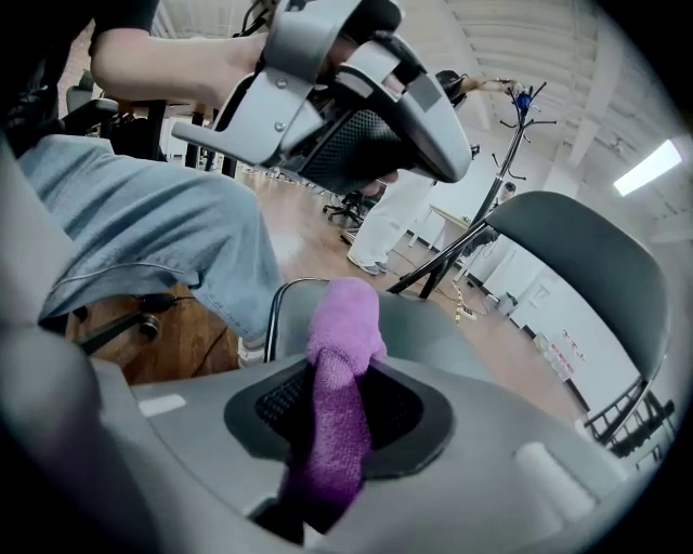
- the spot at pixel column 323, row 239 z-depth: 143 cm
- the purple cloth @ column 341, row 326 z-depth: 9 cm
- the spot at pixel column 488, row 205 z-depth: 72 cm
- the spot at pixel column 386, row 238 z-depth: 112 cm
- the spot at pixel column 273, row 243 z-depth: 107 cm
